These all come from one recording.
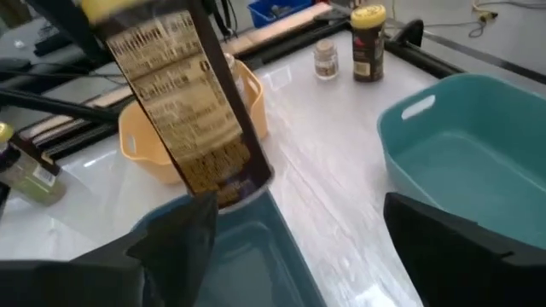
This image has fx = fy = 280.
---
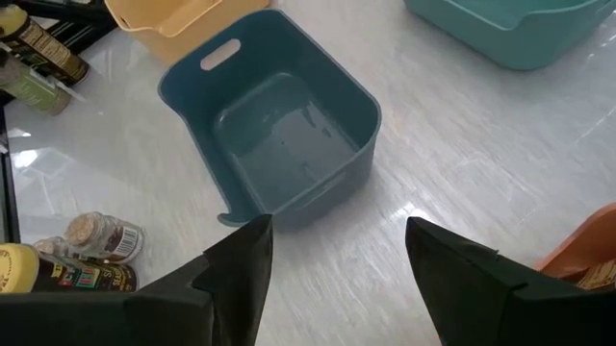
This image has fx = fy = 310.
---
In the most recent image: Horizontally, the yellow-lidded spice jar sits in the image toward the left.
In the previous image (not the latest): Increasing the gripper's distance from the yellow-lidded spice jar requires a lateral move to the left.
